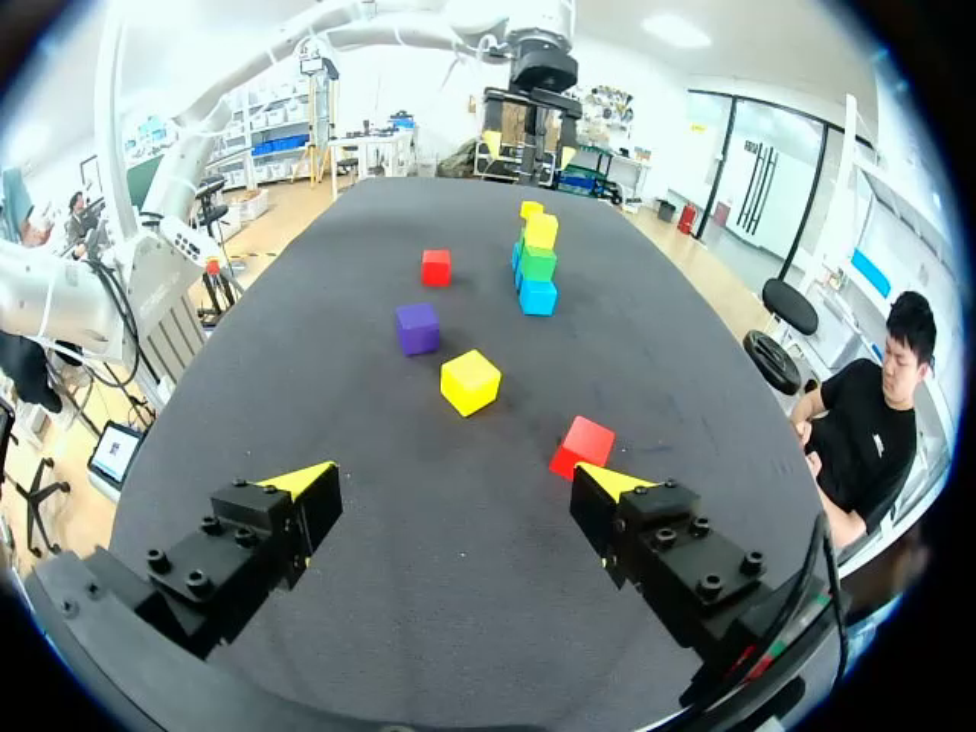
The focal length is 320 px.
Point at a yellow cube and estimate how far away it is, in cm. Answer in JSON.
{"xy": [468, 377], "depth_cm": 21.7}
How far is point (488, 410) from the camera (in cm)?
23.6
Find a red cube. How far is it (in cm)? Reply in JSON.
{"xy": [587, 443], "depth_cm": 18.5}
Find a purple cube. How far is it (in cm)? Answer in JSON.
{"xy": [418, 328], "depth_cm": 25.3}
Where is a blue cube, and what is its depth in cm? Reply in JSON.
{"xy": [537, 296], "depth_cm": 31.7}
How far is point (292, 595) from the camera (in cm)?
12.2
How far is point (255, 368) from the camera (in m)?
0.24
